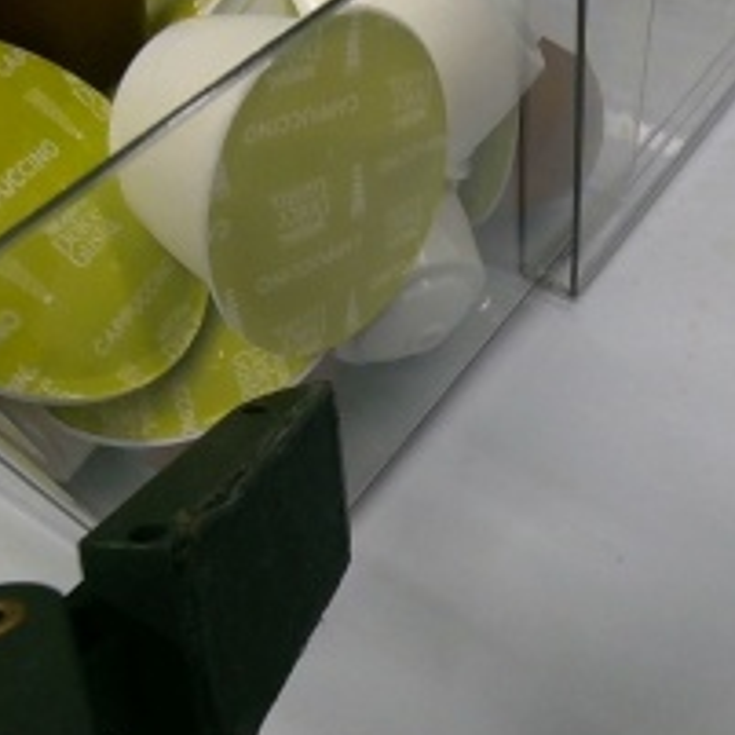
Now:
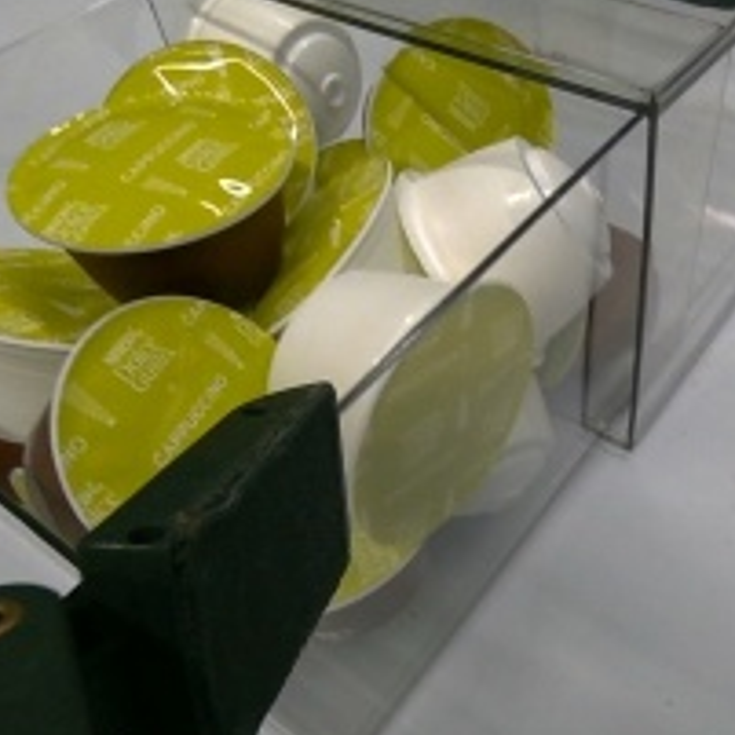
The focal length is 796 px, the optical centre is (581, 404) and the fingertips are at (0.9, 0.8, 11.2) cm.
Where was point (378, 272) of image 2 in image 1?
[245, 15]
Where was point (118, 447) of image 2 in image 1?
out of view
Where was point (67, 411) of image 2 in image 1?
out of view
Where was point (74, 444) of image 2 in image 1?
out of view
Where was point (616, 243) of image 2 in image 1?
[546, 50]
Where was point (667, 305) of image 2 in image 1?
[610, 152]
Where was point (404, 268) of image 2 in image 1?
[280, 14]
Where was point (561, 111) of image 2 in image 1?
out of view
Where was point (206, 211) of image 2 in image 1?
out of view
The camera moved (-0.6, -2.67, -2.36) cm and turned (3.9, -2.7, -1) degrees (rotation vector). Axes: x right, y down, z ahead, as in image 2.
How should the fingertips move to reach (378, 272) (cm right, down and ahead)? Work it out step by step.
In image 1: (245, 15)
Lens distortion: small
With the camera's turn undone = (245, 15) rotated by (-3.9, 2.7, 1) degrees = (304, 81)
Shift in y = 81 − 272 = -191 px
Pixels from centre = 81 − 404 = -323 px
Depth = (focal length × move down − pixels from centre × move ahead) / shift = (796 × (-2.67) − (-323) × (-2.36)) / (-191) = (-2125.32 − 762.28) / (-191) = -2887.6 / (-191) = 15.1 cm
Right of the camera = (x − centre x) × depth / focal length = (378 − 581) × 15.1 / 796 = -3.9 cm
Down from the camera = (y − centre y) × depth / focal length = (272 − 404) × 15.1 / 796 = -2.5 cm
Offset = (right, down, depth) − fingertips = (-3.9, -2.5, 15.1) − (0.9, 0.8, 11.2) = (-4.8, -3.3, 3.9) cm
Between the fingers? no
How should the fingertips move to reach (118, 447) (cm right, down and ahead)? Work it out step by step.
In image 1: out of view, so can't triangulate
Depth ≈ 12.8 cm
Right of the camera = (x − centre x) × depth / focal length = (118 − 581) × 12.8 / 796 = -7.4 cm
Down from the camera = (y − centre y) × depth / focal length = (447 − 404) × 12.8 / 796 = 0.7 cm
Offset = (right, down, depth) − fingertips = (-7.4, 0.7, 12.8) − (0.9, 0.8, 11.2) = (-8.3, -0.1, 1.6) cm
Between the fingers? no
